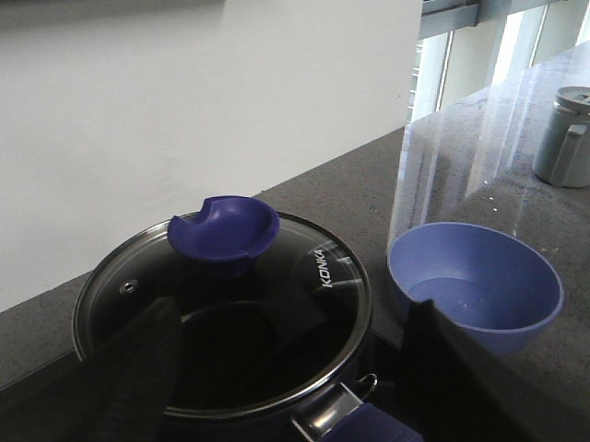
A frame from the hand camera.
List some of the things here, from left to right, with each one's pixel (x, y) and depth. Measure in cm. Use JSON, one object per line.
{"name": "blue bowl", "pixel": [229, 233], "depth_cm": 25.4}
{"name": "blue bowl", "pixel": [489, 283], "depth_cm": 46.0}
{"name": "gray metal cup", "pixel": [562, 159], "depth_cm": 63.1}

